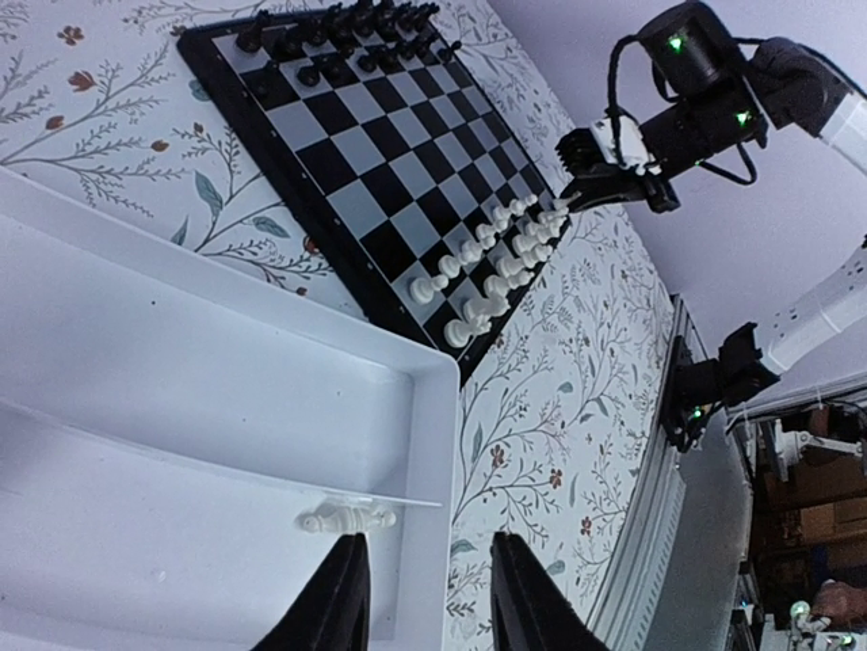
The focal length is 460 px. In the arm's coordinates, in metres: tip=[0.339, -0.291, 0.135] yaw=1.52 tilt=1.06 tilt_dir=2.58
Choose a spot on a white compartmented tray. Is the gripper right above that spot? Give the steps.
White compartmented tray: pixel (187, 406)
Spot straight below the gripper: (241, 522)
Error right in the picture ≈ -0.030 m
Error up in the picture ≈ 0.048 m
Picture right, in the arm's axes = (cos(yaw), sin(yaw)) = (cos(1.52), sin(1.52)) = (0.051, 0.999)
Picture up, in the arm's axes = (-sin(yaw), cos(yaw)) = (-0.999, 0.051)
Move = error right × picture right + error up × picture up = -0.030 × (0.051, 0.999) + 0.048 × (-0.999, 0.051) = (-0.049, -0.028) m
Target = tip + move = (0.339, -0.291) + (-0.049, -0.028) = (0.290, -0.319) m
Length of the move = √((-0.049)² + (-0.028)²) = 0.056 m
Lined up (within 0.02 m)? 0.056 ≥ 0.02, so no
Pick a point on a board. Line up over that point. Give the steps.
Board: pixel (389, 159)
Spot straight below the gripper: (241, 522)
Error right in the picture ≈ 0.059 m
Error up in the picture ≈ 0.228 m
Picture right, in the arm's axes = (cos(yaw), sin(yaw)) = (cos(1.52), sin(1.52)) = (0.051, 0.999)
Picture up, in the arm's axes = (-sin(yaw), cos(yaw)) = (-0.999, 0.051)
Move = error right × picture right + error up × picture up = 0.059 × (0.051, 0.999) + 0.228 × (-0.999, 0.051) = (-0.225, 0.071) m
Target = tip + move = (0.339, -0.291) + (-0.225, 0.071) = (0.114, -0.220) m
Length of the move = √((-0.225)² + 0.071²) = 0.236 m
Lined up before moving (within 0.02 m)? 0.236 ≥ 0.02, so no
